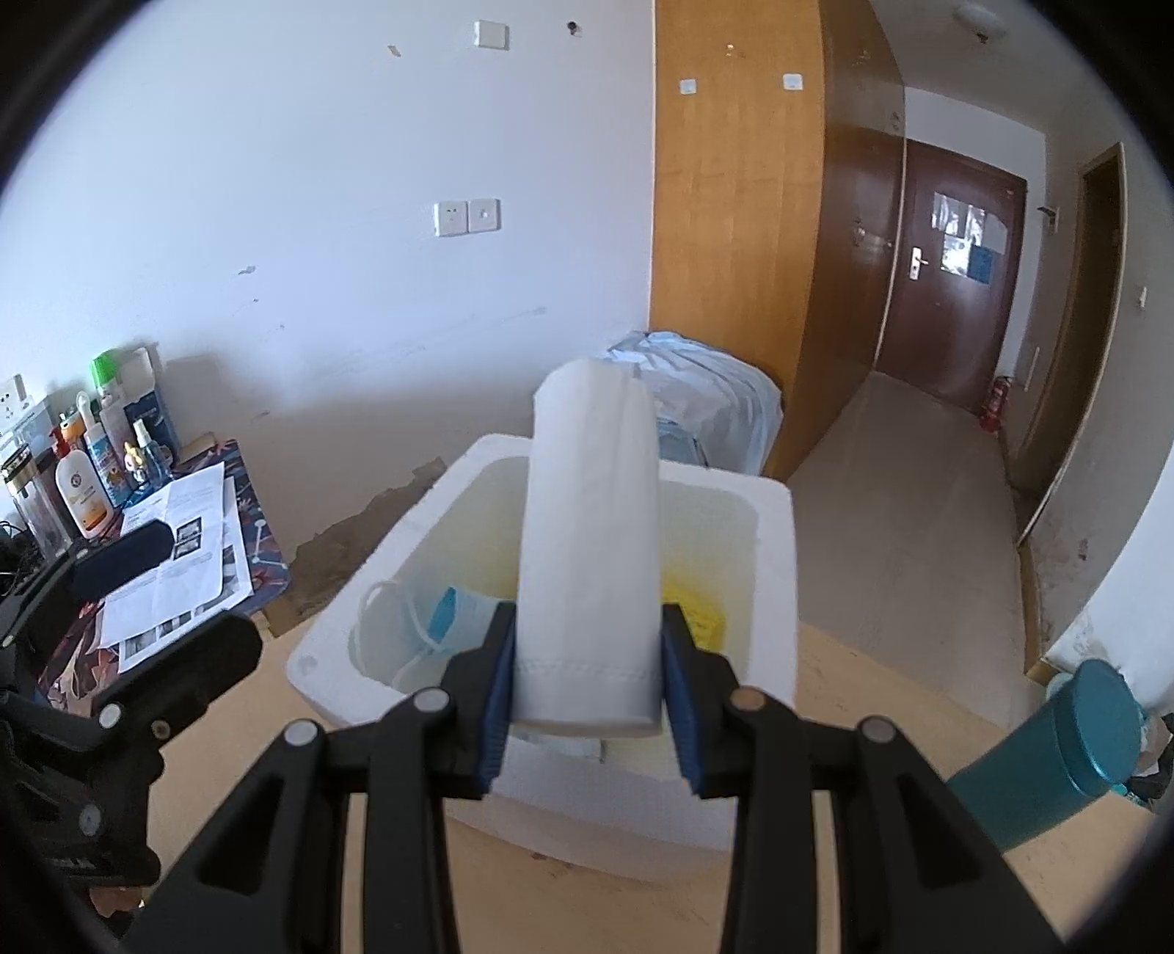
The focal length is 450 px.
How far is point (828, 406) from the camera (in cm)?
192.8
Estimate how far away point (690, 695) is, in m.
0.080
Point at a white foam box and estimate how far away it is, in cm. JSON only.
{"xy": [625, 816], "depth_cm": 9.8}
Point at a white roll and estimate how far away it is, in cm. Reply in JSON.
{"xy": [588, 574], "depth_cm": 10.4}
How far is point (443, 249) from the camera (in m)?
0.884
